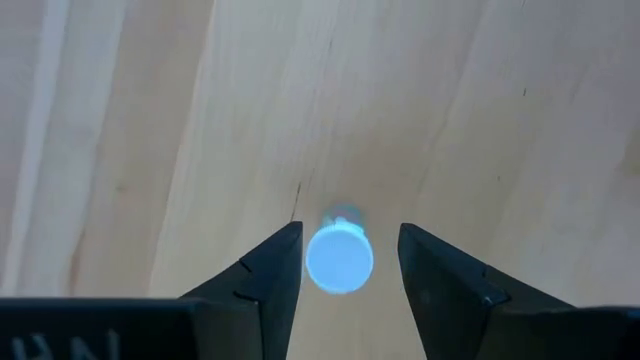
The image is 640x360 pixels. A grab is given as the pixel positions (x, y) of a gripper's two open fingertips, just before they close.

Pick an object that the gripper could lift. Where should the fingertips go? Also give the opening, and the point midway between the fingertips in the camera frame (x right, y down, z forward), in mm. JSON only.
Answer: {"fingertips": [[294, 233], [393, 239]], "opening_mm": 46, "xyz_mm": [9, 25, 150]}

